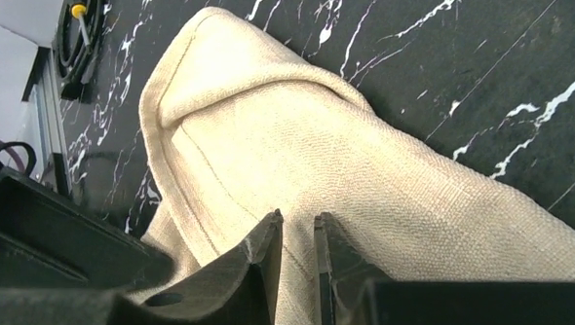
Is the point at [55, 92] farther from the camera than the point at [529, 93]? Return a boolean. True
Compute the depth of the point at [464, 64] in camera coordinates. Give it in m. 0.124
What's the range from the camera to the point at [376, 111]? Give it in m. 0.147
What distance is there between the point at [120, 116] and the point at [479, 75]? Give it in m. 0.288
